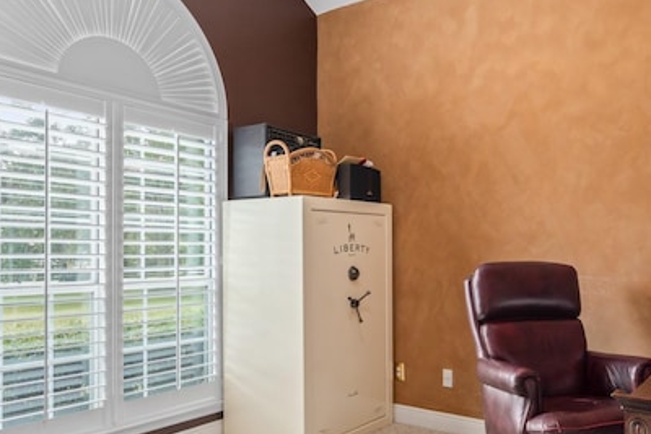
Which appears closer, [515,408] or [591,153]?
[515,408]

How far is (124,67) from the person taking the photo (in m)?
3.17

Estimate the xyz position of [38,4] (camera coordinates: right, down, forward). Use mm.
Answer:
(-1322, -985, 2849)

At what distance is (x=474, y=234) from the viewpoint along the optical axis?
3503mm

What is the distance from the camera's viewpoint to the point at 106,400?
9.73 ft

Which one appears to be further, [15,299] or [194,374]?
[194,374]

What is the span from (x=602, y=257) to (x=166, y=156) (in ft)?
8.24

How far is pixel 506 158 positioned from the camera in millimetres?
3377

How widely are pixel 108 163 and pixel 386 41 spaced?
2.02 meters

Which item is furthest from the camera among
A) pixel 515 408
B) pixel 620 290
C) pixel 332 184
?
pixel 332 184

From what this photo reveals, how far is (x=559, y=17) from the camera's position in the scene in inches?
126

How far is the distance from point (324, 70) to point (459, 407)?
8.50 ft

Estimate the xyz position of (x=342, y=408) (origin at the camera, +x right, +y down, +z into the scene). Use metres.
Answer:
(0.11, 1.17, 3.36)

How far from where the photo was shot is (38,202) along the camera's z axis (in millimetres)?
2757

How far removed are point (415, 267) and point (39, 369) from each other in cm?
222

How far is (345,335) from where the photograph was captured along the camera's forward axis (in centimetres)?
343

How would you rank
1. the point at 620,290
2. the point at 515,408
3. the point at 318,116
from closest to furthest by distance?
1. the point at 515,408
2. the point at 620,290
3. the point at 318,116

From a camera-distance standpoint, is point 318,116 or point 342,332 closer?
point 342,332

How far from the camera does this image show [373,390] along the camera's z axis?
361 cm

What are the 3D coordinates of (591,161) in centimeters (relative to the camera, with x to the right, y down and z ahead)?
(149, -31, 303)

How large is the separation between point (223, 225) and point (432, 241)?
134 centimetres

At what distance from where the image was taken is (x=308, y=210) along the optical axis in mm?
3229

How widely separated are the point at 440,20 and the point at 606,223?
1709 mm
